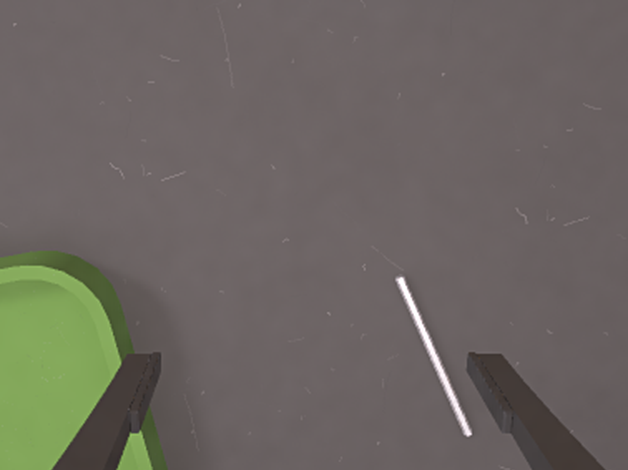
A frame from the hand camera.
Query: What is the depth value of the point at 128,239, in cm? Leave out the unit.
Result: 22.3
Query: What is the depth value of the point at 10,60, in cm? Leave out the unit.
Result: 19.9
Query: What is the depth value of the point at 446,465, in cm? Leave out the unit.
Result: 26.4
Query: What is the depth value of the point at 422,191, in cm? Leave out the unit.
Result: 22.4
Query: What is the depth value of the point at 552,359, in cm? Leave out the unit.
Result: 25.0
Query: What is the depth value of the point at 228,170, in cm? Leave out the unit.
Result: 21.7
